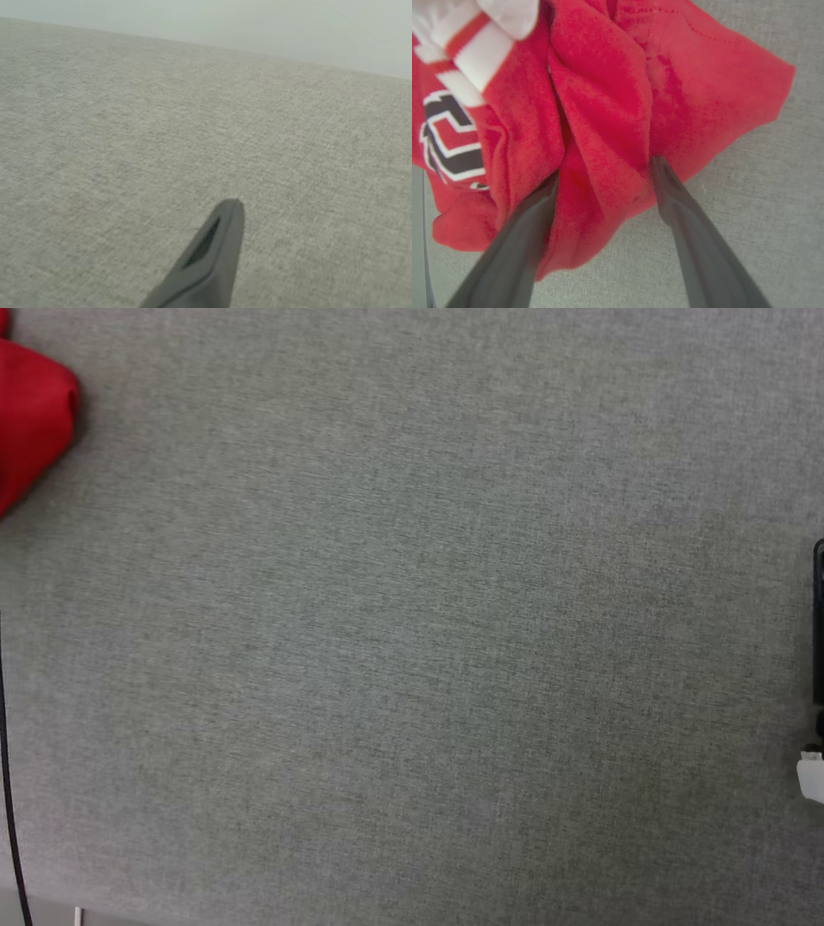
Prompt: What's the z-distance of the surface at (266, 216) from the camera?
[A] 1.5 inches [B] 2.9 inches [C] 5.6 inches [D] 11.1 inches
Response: C

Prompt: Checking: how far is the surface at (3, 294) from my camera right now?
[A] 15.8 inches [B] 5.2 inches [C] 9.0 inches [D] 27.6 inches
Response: B

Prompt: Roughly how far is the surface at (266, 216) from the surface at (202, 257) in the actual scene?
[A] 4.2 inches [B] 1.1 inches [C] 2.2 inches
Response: C

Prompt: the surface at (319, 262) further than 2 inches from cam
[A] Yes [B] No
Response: A

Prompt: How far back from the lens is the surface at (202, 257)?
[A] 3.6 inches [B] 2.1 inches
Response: A

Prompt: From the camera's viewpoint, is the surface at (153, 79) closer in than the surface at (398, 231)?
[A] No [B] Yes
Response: A

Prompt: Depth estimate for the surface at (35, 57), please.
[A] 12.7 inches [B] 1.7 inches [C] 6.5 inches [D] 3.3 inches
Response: A

